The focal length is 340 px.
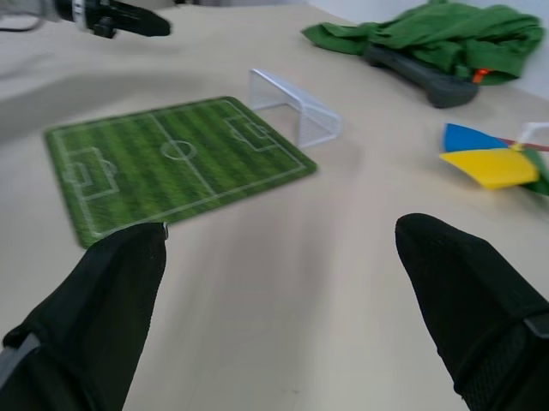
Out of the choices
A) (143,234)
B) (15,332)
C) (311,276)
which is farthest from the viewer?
(311,276)

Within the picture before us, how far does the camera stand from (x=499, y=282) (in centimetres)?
6.4

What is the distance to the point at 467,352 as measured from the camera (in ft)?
0.228

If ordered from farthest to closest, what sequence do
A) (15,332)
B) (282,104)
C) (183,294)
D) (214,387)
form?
(282,104), (183,294), (214,387), (15,332)

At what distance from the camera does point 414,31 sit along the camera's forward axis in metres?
0.562

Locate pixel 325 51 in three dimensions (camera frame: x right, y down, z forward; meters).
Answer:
(0.111, -0.299, 0.664)

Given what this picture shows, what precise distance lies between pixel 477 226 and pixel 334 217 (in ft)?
0.444

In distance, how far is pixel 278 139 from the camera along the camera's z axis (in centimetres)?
39.4

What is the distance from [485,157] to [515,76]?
376 millimetres

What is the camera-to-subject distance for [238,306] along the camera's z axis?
0.228 metres

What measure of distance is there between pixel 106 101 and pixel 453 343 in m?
0.460

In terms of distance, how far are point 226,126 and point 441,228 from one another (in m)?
0.351

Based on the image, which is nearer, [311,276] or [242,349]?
[242,349]

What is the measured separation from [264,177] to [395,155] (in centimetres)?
16.5

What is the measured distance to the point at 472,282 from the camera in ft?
0.221

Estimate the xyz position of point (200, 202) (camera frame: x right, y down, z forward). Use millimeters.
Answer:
(-61, 0, 301)

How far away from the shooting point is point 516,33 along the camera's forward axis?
1.788 ft

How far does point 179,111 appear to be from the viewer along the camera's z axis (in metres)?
0.421

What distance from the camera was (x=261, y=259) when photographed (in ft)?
0.851

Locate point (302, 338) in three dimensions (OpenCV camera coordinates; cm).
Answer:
(2.1, 8.6, 21.4)

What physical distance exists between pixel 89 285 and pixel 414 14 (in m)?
0.663

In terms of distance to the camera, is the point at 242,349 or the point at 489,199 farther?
the point at 489,199

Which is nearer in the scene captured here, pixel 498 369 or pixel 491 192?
pixel 498 369
